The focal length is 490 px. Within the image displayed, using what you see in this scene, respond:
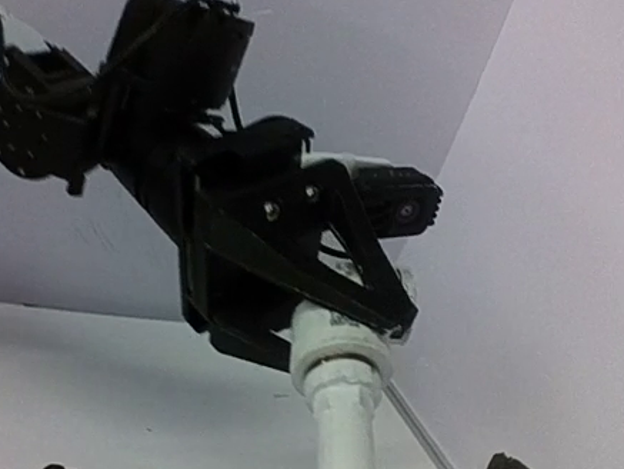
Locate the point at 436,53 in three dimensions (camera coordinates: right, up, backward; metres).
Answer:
(0.190, 0.273, -0.698)

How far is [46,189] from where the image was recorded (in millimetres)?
564

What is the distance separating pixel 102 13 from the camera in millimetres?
494

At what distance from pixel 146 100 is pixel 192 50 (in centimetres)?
3.5

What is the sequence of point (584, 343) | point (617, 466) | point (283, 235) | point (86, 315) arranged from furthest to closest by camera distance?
point (86, 315), point (584, 343), point (617, 466), point (283, 235)

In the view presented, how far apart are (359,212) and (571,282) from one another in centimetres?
48.5

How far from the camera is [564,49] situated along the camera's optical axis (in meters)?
0.613

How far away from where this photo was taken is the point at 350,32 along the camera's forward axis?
632 mm

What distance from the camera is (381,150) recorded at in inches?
29.24

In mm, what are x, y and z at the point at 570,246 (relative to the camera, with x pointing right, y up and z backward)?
(333, -14, -576)

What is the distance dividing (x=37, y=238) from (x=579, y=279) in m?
0.705

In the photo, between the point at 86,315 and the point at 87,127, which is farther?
the point at 86,315

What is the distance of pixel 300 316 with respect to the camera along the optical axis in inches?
7.30

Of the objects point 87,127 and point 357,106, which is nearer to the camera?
point 87,127

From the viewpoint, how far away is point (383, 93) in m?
0.698

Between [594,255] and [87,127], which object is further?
[594,255]

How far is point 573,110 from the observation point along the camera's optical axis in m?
0.595

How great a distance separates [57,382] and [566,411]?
61.9 cm

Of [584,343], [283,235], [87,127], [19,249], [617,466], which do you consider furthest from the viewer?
[19,249]

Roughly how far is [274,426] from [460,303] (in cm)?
33.2

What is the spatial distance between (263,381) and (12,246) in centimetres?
39.6

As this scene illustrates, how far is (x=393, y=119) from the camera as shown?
28.54 inches

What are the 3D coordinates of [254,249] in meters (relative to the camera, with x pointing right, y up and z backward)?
(-0.021, -0.006, -0.181)
